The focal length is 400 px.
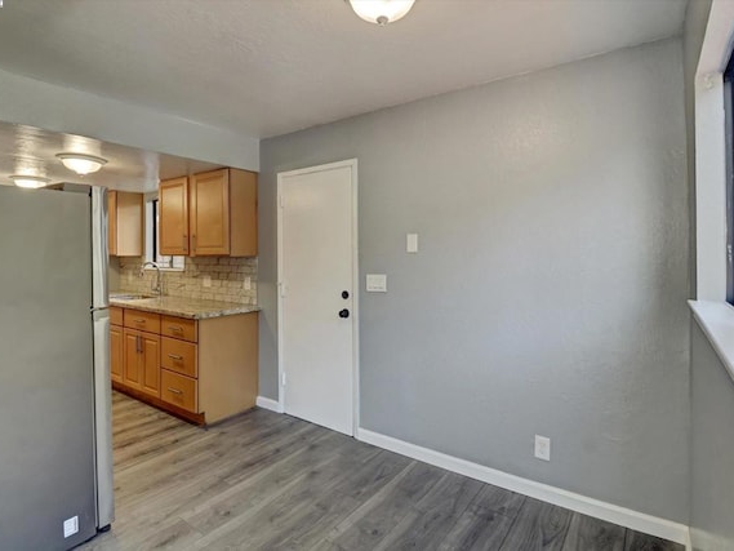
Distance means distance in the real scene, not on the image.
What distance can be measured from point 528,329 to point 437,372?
642 millimetres

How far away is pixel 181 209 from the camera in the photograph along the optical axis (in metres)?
3.79

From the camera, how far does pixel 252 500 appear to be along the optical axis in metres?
2.23

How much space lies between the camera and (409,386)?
2673 millimetres

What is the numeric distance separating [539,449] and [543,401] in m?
0.27

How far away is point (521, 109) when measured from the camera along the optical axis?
2.19 meters

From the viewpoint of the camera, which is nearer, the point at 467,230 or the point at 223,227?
the point at 467,230

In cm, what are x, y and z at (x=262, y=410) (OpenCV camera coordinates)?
(-93, 120, 353)

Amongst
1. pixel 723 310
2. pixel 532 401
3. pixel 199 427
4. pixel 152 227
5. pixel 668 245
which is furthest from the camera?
pixel 152 227

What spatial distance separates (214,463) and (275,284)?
145 cm

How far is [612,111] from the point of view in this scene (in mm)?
1940

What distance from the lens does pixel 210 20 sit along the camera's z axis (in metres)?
1.73

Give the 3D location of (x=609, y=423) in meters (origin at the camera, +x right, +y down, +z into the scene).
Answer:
(1.23, 0.75, 1.98)

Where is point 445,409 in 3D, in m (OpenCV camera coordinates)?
(0.50, 0.86, 2.51)

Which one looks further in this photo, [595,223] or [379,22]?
[595,223]

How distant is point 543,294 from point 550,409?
630 millimetres

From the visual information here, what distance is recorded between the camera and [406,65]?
212 centimetres

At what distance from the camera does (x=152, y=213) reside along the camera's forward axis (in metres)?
4.80

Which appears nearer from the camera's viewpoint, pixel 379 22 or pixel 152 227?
pixel 379 22

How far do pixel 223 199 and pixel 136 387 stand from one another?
199 centimetres

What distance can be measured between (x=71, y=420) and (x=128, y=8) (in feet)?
5.96

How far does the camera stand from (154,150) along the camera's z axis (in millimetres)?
2845

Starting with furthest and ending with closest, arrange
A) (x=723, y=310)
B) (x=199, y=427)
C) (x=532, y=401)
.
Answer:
(x=199, y=427)
(x=532, y=401)
(x=723, y=310)
